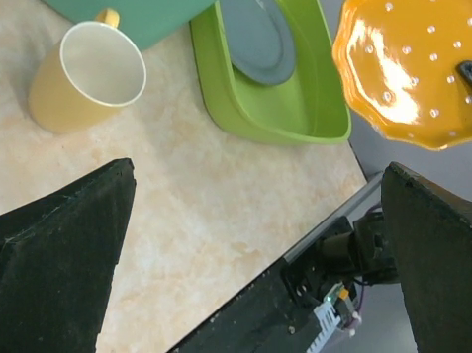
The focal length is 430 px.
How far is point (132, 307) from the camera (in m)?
0.41
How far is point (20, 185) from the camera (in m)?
0.38
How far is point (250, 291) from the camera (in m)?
0.52
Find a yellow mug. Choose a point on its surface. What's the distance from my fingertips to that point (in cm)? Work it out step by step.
Where the fingertips would meet: pixel (253, 172), depth ≈ 14.9 cm
Yellow mug: pixel (90, 79), depth ≈ 42.8 cm
Forward = object depth − fingertip depth = 42.8 − 14.9 = 27.9 cm
Right of the fingertips ≈ -16.3 cm
Down from the fingertips ≈ -5.7 cm
Total distance = √(forward² + right² + down²) = √(27.9² + (-16.3)² + (-5.7)²) = 32.8 cm
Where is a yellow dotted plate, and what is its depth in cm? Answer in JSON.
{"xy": [430, 12], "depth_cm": 42.8}
